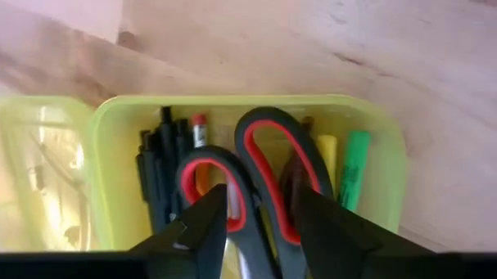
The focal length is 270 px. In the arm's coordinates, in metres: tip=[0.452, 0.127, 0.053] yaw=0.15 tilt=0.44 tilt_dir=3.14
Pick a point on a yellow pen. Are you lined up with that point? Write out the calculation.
Yellow pen: pixel (327, 155)
Spot straight below the gripper: (272, 183)
Gap right in the picture: about 0.021 m
Gap up in the picture: about 0.012 m
Picture right, in the arm's axes = (cos(yaw), sin(yaw)) = (cos(0.15), sin(0.15)) = (0.989, 0.149)
Picture up, in the arm's axes = (-sin(yaw), cos(yaw)) = (-0.149, 0.989)
Move = gap right * picture right + gap up * picture up = 0.021 * (0.989, 0.149) + 0.012 * (-0.149, 0.989) = (0.019, 0.015) m
Target = tip + move = (0.452, 0.127) + (0.019, 0.015) = (0.471, 0.142) m
Distance to move = sqrt(0.019^2 + 0.015^2) = 0.024 m
Lined up (within 0.02 m)? 0.024 >= 0.02, so no
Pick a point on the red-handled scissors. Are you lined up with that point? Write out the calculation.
Red-handled scissors: pixel (255, 159)
Spot straight below the gripper: (272, 183)
Gap right in the picture: about -0.009 m
Gap up in the picture: about 0.010 m
Picture right, in the arm's axes = (cos(yaw), sin(yaw)) = (cos(0.15), sin(0.15)) = (0.989, 0.149)
Picture up, in the arm's axes = (-sin(yaw), cos(yaw)) = (-0.149, 0.989)
Move = gap right * picture right + gap up * picture up = -0.009 * (0.989, 0.149) + 0.010 * (-0.149, 0.989) = (-0.010, 0.009) m
Target = tip + move = (0.452, 0.127) + (-0.010, 0.009) = (0.442, 0.136) m
Distance to move = sqrt((-0.010)^2 + 0.009^2) = 0.013 m
Lined up (within 0.02 m)? 0.013 < 0.02, so yes
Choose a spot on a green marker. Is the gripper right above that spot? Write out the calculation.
Green marker: pixel (353, 164)
Spot straight below the gripper: (272, 183)
Gap right in the picture: about 0.033 m
Gap up in the picture: about 0.008 m
Picture right, in the arm's axes = (cos(yaw), sin(yaw)) = (cos(0.15), sin(0.15)) = (0.989, 0.149)
Picture up, in the arm's axes = (-sin(yaw), cos(yaw)) = (-0.149, 0.989)
Move = gap right * picture right + gap up * picture up = 0.033 * (0.989, 0.149) + 0.008 * (-0.149, 0.989) = (0.031, 0.013) m
Target = tip + move = (0.452, 0.127) + (0.031, 0.013) = (0.483, 0.140) m
Distance to move = sqrt(0.031^2 + 0.013^2) = 0.034 m
Lined up (within 0.02 m)? 0.034 >= 0.02, so no
